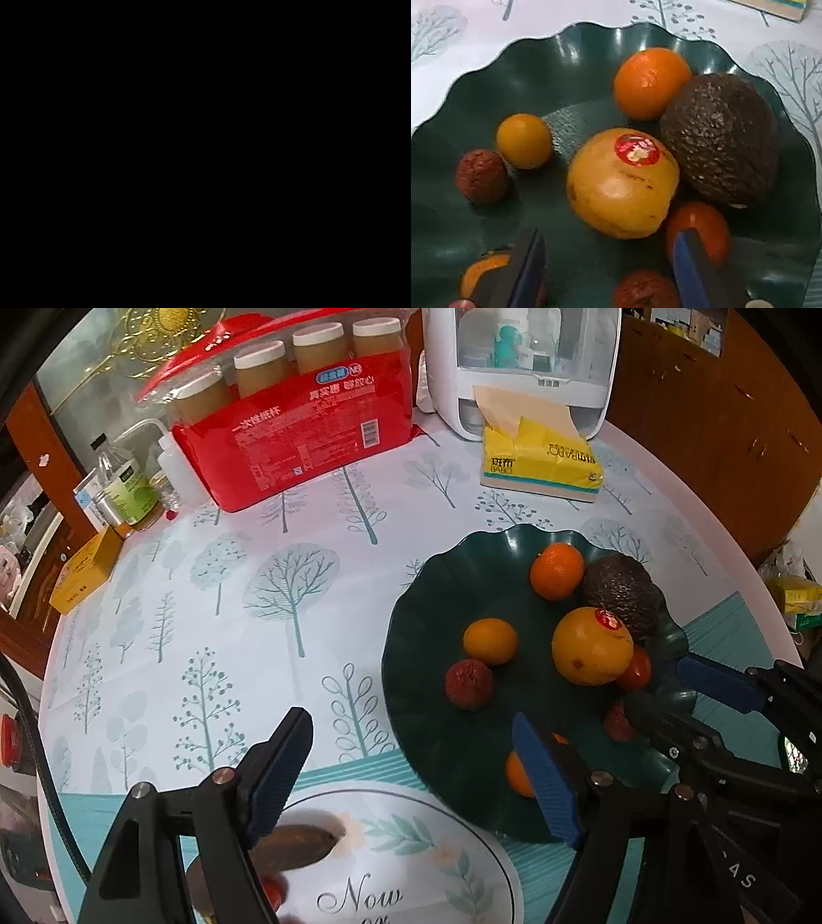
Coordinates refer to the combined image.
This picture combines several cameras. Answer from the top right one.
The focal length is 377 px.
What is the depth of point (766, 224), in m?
0.178
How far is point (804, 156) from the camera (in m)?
0.184
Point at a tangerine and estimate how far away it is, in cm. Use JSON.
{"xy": [651, 81], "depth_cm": 20.3}
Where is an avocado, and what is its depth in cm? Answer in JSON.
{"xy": [720, 137], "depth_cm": 16.7}
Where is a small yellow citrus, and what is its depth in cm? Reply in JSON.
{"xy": [523, 141], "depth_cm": 20.1}
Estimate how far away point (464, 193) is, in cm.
19.7
